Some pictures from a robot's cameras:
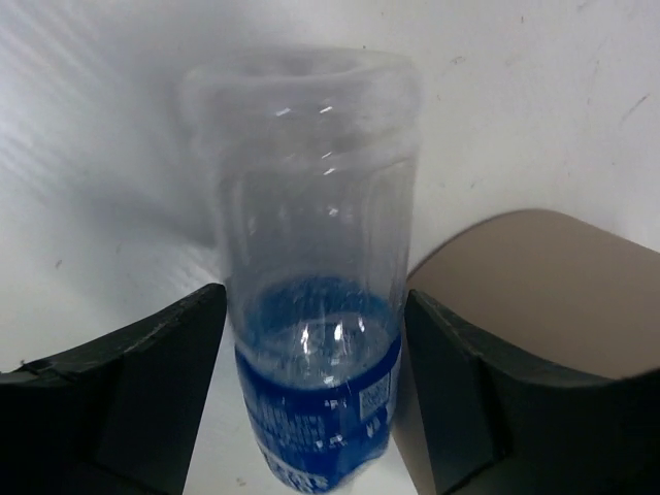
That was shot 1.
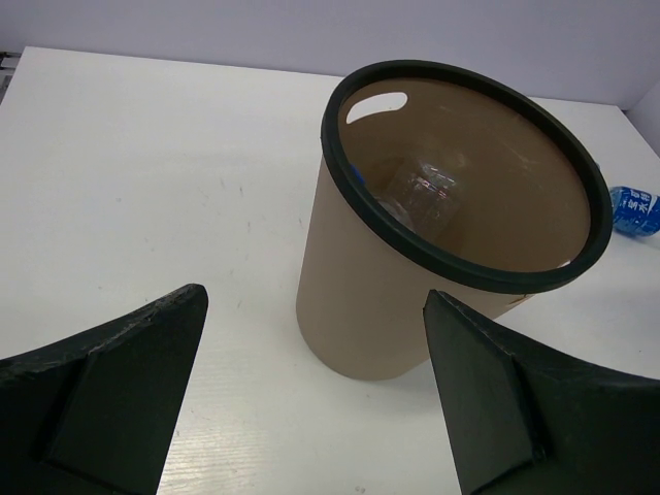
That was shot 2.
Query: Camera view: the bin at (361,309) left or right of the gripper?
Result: Right
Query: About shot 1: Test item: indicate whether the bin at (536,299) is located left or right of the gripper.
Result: Right
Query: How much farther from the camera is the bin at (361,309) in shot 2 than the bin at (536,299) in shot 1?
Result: 13.3 cm
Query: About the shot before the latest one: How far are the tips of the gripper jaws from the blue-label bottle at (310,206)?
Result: 4.0 cm
